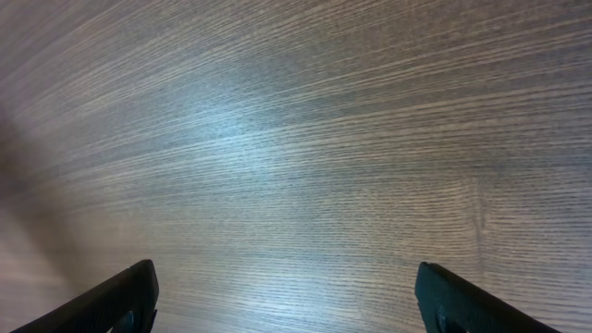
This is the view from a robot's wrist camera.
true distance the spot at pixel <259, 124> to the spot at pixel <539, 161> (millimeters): 167
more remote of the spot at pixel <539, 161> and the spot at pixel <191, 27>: spot at pixel <191, 27>
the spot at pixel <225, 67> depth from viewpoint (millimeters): 223
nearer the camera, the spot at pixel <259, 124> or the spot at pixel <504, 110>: spot at pixel <504, 110>
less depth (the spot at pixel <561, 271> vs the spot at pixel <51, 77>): spot at pixel <561, 271>
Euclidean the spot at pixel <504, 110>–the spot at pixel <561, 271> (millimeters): 89
